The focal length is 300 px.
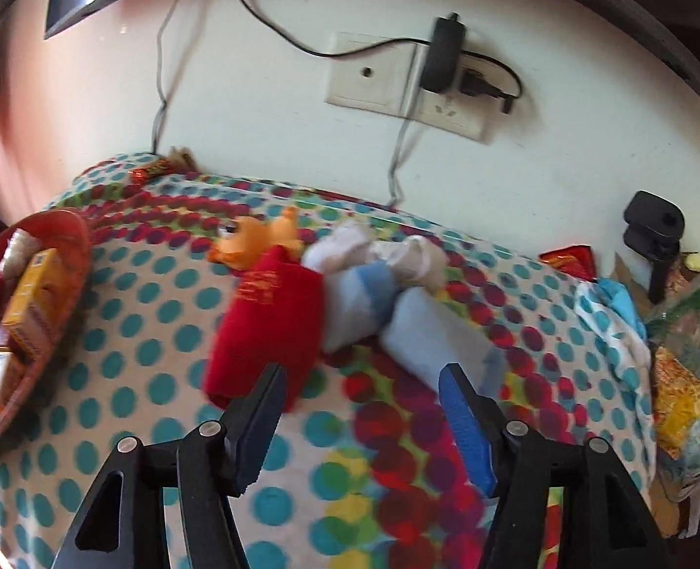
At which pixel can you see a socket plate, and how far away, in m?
[373,76], 0.248 m

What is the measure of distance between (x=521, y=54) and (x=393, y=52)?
5.02 inches

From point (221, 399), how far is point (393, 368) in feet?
0.383

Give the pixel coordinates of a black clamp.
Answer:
(653,233)

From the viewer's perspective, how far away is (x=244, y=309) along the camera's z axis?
0.541ft

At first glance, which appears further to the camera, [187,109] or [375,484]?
[187,109]

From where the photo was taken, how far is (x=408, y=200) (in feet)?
1.119

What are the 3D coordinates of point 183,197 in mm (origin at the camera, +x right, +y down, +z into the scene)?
(-209, -109, 326)

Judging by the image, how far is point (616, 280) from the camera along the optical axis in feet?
0.955

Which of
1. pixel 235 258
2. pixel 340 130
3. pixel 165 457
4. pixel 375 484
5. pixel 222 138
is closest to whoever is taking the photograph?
pixel 165 457

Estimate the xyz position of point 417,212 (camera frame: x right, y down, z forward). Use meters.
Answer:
(0.080, -0.086, 0.347)

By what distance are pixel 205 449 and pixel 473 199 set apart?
13.36 inches

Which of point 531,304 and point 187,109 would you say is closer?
point 531,304

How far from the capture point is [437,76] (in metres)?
0.197

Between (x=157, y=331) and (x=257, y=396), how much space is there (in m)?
0.163

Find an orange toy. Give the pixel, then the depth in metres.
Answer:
(251, 243), 0.225 metres

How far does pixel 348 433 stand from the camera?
0.168 meters

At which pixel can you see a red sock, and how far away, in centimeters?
(270,322), 16.5 centimeters

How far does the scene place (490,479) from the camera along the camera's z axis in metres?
0.058

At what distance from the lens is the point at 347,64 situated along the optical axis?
9.67 inches

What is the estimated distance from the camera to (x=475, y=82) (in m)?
0.211
